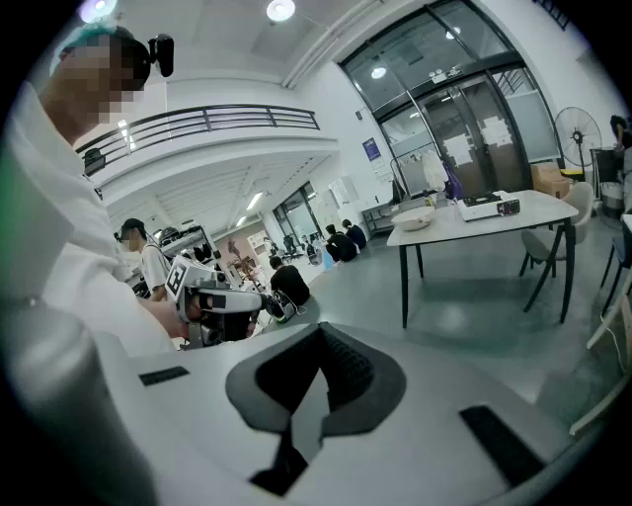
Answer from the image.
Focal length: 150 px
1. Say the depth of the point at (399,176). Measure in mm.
About 2785 millimetres
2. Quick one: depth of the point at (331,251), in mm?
About 3015 millimetres
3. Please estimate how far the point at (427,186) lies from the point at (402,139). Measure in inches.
About 43.9 inches
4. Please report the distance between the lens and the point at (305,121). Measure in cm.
About 296.1 centimetres
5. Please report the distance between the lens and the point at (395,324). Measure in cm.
About 112.4 centimetres
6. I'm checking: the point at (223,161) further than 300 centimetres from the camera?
No
